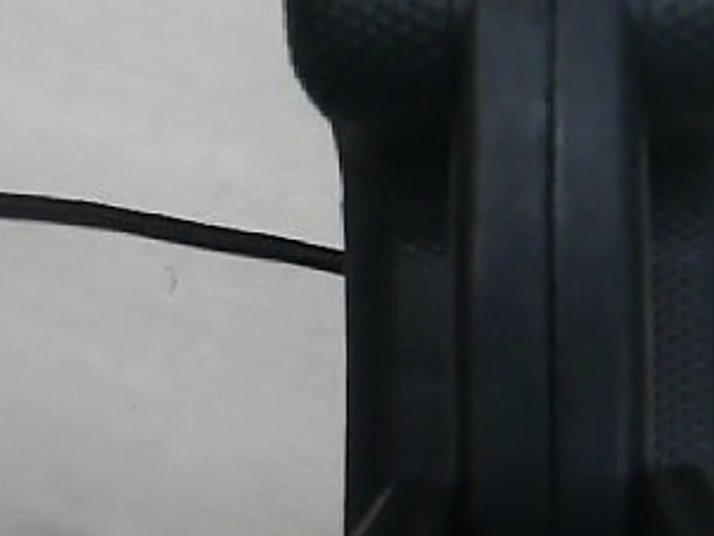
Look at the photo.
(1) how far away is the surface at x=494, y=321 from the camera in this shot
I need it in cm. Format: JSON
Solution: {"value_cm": 11.0}
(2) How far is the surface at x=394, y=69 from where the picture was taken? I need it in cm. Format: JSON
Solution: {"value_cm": 11.8}
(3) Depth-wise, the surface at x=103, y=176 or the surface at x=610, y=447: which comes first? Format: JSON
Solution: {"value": "surface at x=610, y=447"}
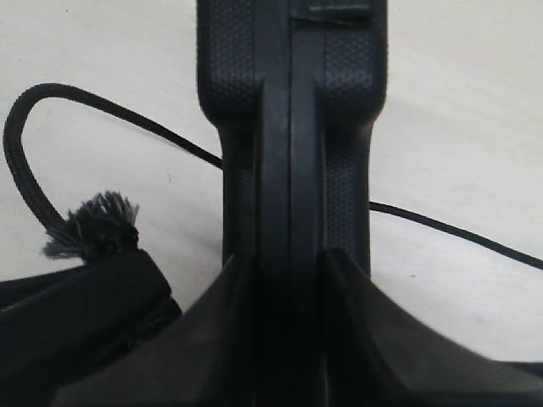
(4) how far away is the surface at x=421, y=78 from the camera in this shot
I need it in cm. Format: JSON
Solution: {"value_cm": 32.2}
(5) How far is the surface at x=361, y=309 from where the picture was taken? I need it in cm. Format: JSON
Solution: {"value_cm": 8.3}
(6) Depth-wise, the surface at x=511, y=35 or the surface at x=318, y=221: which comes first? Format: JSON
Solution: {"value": "surface at x=318, y=221"}
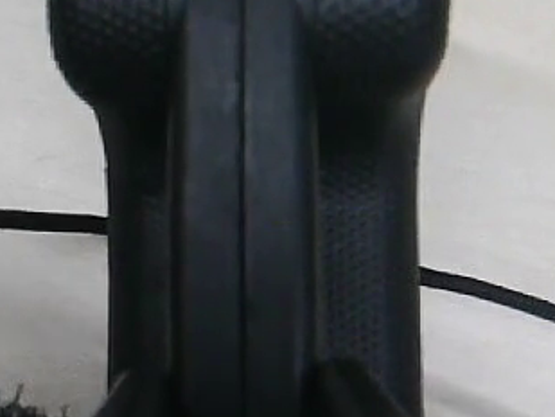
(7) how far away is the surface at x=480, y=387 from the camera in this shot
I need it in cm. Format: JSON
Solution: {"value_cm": 31.9}
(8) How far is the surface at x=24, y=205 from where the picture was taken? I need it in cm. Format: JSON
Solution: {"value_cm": 31.4}
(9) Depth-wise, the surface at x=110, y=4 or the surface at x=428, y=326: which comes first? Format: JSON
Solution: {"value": "surface at x=110, y=4"}
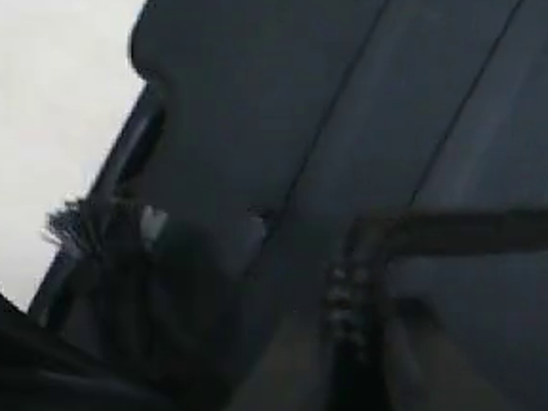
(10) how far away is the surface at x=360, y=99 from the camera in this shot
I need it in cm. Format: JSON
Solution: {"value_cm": 24.4}
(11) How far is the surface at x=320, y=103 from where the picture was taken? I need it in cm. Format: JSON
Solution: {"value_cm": 25.3}
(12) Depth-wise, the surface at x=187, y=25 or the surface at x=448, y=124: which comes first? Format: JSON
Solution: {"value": "surface at x=448, y=124"}
